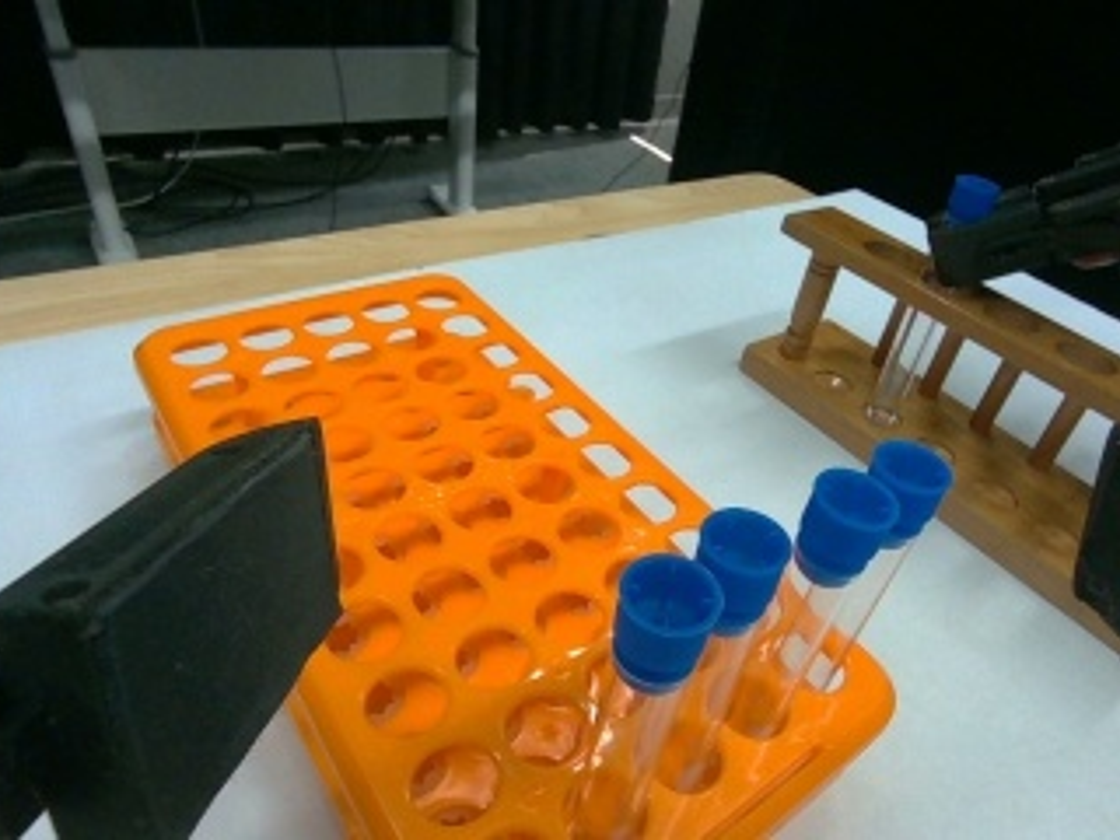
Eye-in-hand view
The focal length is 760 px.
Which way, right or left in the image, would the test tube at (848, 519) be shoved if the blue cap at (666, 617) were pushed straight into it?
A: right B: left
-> A: right
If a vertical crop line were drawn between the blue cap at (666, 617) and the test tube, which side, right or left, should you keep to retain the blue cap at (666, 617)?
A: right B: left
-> B: left
